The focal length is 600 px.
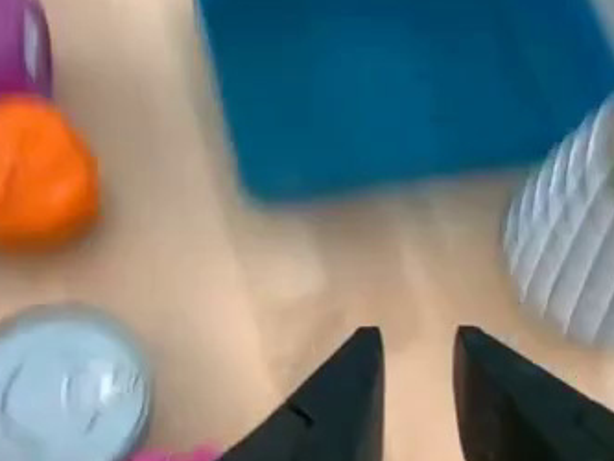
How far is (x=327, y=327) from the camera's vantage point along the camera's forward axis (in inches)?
13.79

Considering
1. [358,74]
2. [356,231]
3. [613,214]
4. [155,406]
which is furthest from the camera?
[358,74]

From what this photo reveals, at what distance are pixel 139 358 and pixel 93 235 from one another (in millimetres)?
88

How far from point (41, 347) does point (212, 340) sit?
8.6 centimetres

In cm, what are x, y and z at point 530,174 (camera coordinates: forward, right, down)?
(40.8, 15.6, -3.9)

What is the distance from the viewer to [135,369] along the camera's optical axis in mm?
296

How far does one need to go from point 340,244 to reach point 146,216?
115 millimetres

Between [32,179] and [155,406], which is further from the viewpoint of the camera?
[155,406]

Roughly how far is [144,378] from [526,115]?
30.9cm

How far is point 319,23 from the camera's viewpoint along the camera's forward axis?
0.42m

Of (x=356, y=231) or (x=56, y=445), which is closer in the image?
(x=56, y=445)

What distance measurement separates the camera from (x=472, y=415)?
0.299ft

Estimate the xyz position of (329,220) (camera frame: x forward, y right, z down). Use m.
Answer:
(0.374, 0.015, -0.006)

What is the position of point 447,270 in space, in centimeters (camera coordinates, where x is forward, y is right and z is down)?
(37.3, 8.9, 2.5)

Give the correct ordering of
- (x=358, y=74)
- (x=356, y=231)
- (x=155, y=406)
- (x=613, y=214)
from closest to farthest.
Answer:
(x=613, y=214) < (x=155, y=406) < (x=356, y=231) < (x=358, y=74)

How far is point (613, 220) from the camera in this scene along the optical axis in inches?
10.98

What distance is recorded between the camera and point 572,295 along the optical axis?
326mm

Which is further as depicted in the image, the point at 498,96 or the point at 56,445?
the point at 498,96

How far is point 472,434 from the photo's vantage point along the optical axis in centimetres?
9.2

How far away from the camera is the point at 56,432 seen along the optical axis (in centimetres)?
28.3

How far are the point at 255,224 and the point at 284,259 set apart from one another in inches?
1.10

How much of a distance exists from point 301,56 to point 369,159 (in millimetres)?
87

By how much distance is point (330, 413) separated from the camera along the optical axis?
71 millimetres
